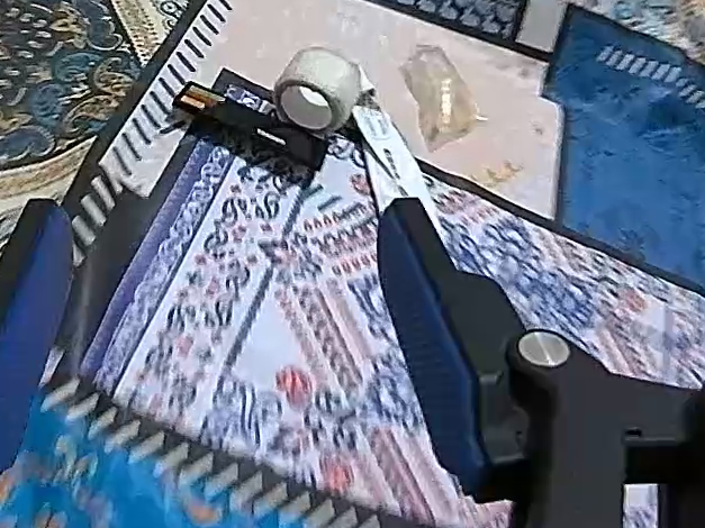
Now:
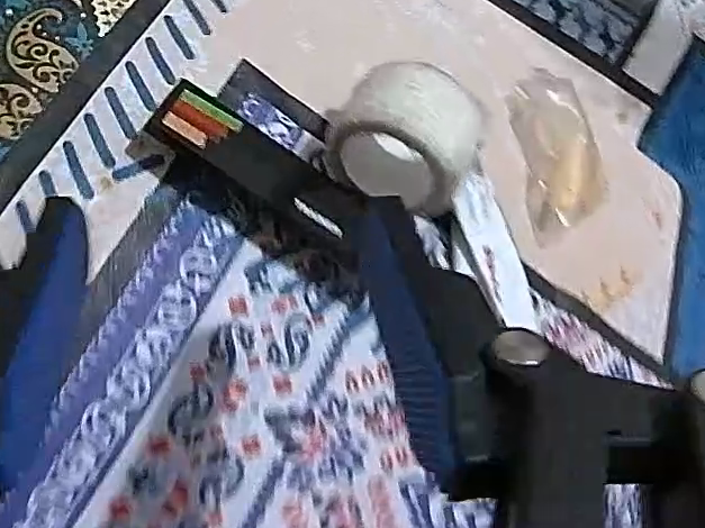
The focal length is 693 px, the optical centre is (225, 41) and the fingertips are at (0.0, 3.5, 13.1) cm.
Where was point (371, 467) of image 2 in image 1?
[327, 273]
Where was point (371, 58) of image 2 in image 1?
[303, 57]
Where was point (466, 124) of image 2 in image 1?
[344, 75]
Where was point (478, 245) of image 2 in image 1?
[379, 148]
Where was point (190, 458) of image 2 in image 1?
[218, 266]
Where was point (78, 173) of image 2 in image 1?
[141, 132]
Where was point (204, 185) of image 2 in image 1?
[209, 132]
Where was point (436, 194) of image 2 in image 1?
[335, 117]
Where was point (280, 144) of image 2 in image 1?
[250, 108]
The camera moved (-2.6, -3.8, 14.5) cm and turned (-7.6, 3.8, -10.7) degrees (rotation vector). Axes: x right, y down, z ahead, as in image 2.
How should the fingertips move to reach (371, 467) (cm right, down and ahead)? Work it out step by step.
In image 1: (327, 273)
Lens distortion: too large to triangulate
Estimated depth ≈ 13.8 cm
Right of the camera ≈ 3.4 cm
Down from the camera ≈ 10.0 cm
Offset = (right, down, depth) - fingertips = (3.4, 10.0, 13.8) - (0.0, 3.5, 13.1) = (3.4, 6.5, 0.7) cm
Between the fingers? no
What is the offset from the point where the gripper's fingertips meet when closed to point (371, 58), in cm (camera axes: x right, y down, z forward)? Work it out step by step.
In image 1: (303, 57)
Lens distortion: small
With the camera's turn undone = (303, 57) rotated by (7.6, -3.8, 10.7) degrees = (261, -25)
Disparity in x = 261 - 371 = -110 px
Pixels from centre = 261 - 225 = 36 px
Depth = (focal length × move right - pixels from centre × move ahead) / disparity = (693 × (-2.6) - 36 × 14.5) / (-110) = (-1801.8 - 522) / (-110) = -2323.8 / (-110) = 21.1 cm
Right of the camera = (x - centre x) × depth / focal length = (371 - 225) × 21.1 / 693 = 4.4 cm
Down from the camera = (y - centre y) × depth / focal length = (58 - 41) × 21.1 / 693 = 0.5 cm
Offset = (right, down, depth) - fingertips = (4.4, 0.5, 21.1) - (0.0, 3.5, 13.1) = (4.4, -3.0, 8.0) cm
Between the fingers? no
